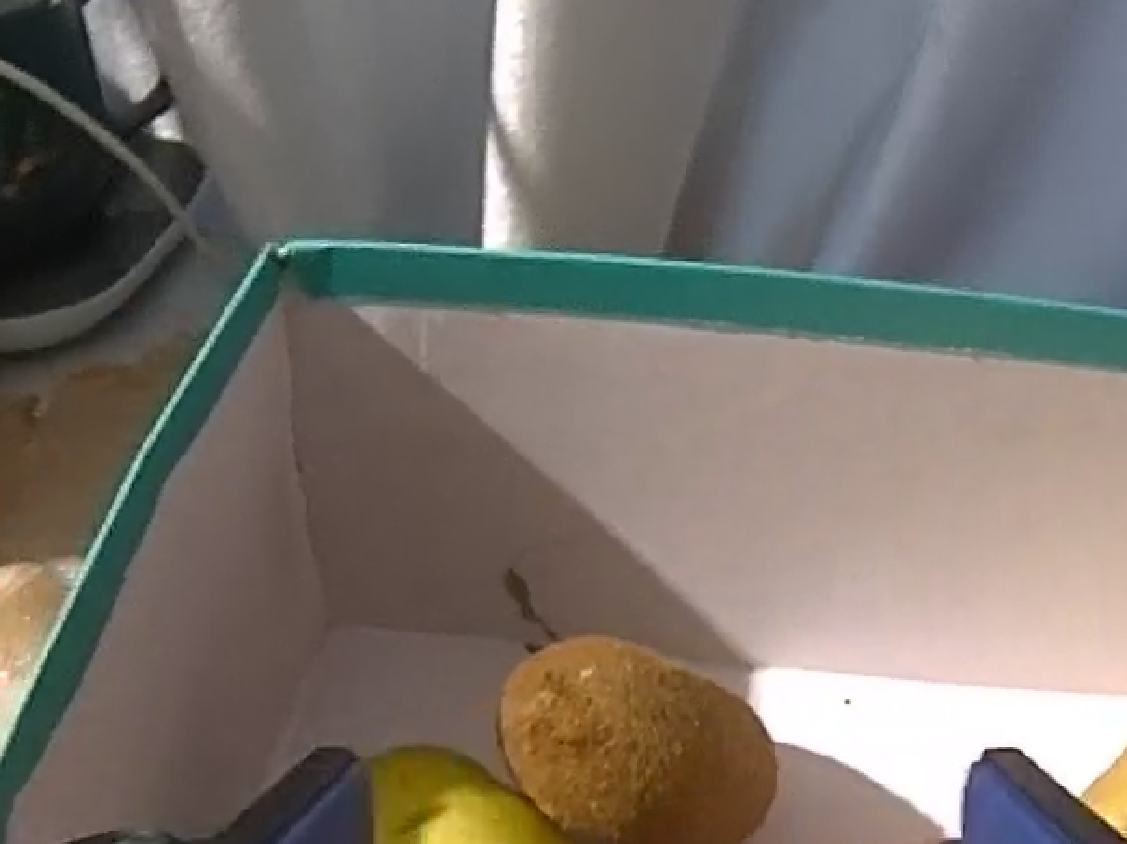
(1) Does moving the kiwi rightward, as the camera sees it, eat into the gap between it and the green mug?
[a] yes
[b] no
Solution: b
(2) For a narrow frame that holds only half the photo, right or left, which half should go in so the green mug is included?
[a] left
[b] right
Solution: a
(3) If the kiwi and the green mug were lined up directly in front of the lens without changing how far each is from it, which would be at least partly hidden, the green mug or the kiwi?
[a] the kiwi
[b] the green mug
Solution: b
